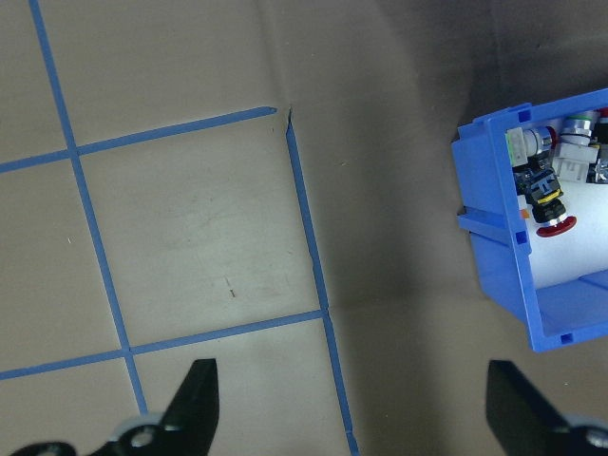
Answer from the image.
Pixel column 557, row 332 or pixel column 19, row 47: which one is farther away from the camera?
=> pixel column 19, row 47
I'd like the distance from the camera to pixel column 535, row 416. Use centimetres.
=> approx. 10.8 cm
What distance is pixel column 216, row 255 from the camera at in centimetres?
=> approx. 50.2 cm
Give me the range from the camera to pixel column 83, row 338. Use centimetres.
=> approx. 51.8 cm
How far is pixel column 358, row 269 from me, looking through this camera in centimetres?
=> approx. 50.3 cm
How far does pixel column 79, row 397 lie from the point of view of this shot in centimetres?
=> approx. 52.8 cm
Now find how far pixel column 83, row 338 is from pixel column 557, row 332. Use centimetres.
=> approx. 50.1 cm
